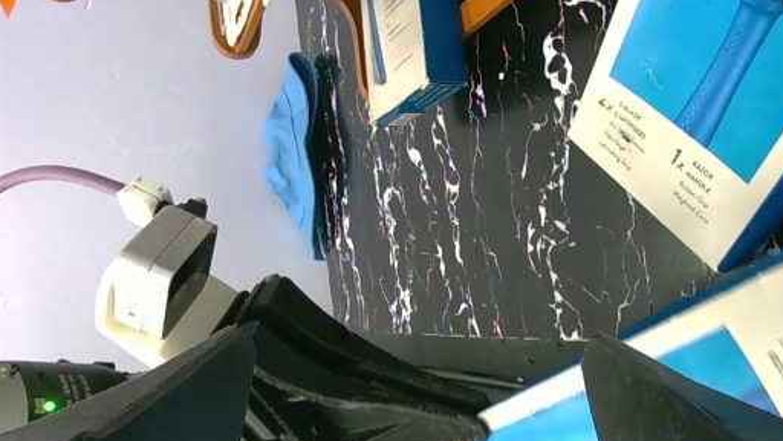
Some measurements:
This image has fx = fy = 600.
[INFO] the loose box at 750,52 along-axis offset from the gripper tips: 13 centimeters
[INFO] the loose box at 750,52 L/R of the gripper: right
